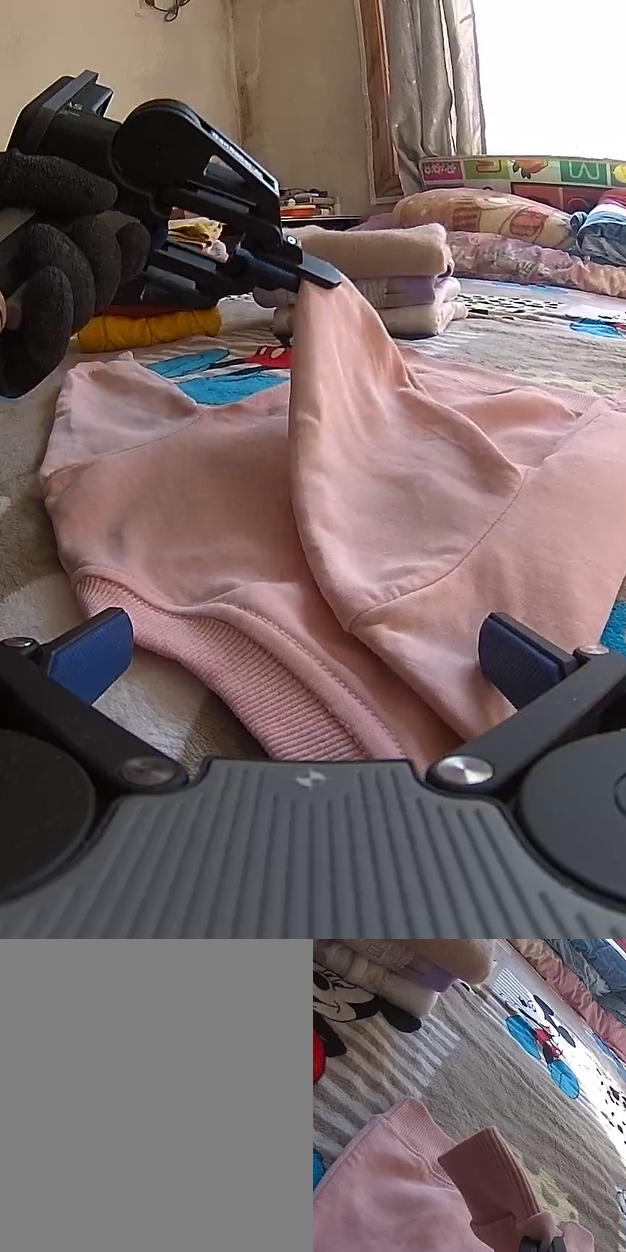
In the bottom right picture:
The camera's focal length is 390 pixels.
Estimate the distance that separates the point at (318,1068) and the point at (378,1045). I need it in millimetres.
Around 77 mm
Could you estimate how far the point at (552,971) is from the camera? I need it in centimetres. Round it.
Around 113 cm
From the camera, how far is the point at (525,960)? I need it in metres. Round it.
Around 1.11 m
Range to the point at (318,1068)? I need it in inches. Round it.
Around 11 in
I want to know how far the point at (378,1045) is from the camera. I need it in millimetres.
Around 347 mm
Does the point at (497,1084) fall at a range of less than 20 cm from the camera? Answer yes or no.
No
